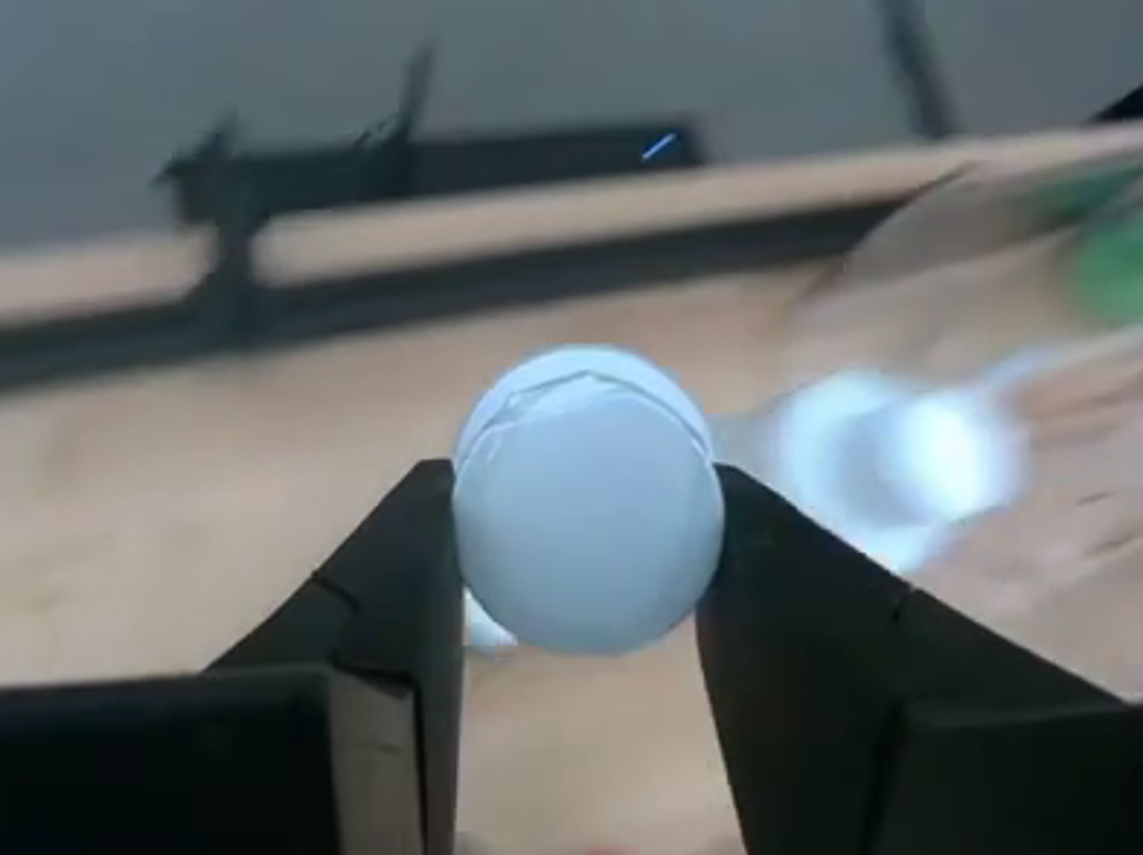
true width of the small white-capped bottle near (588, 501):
2.5 centimetres.
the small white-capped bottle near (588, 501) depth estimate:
8.9 centimetres.
